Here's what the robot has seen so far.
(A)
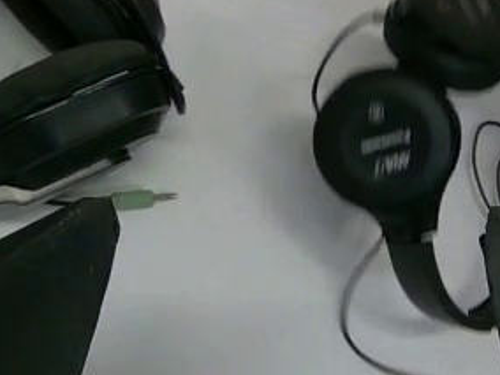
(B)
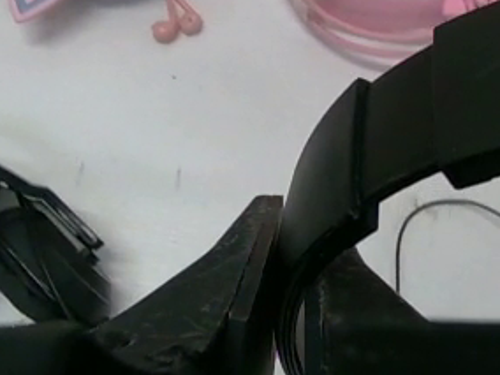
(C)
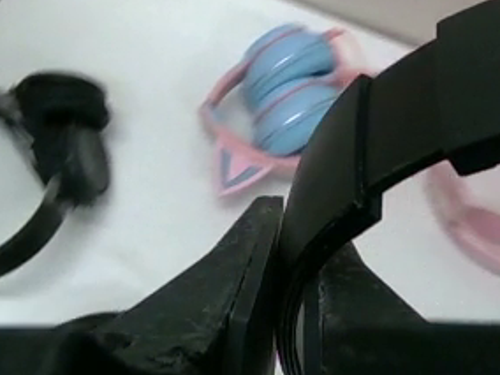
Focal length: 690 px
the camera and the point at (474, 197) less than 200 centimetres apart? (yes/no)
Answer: yes
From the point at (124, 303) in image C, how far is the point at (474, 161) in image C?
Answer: 50.2 centimetres
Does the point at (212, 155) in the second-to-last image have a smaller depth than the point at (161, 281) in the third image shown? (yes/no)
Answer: yes
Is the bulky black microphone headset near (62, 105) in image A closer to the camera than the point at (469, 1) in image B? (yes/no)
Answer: yes
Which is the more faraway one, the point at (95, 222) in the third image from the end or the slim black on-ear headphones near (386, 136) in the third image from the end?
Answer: the slim black on-ear headphones near (386, 136) in the third image from the end
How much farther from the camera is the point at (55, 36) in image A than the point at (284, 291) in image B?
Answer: 19.8 centimetres
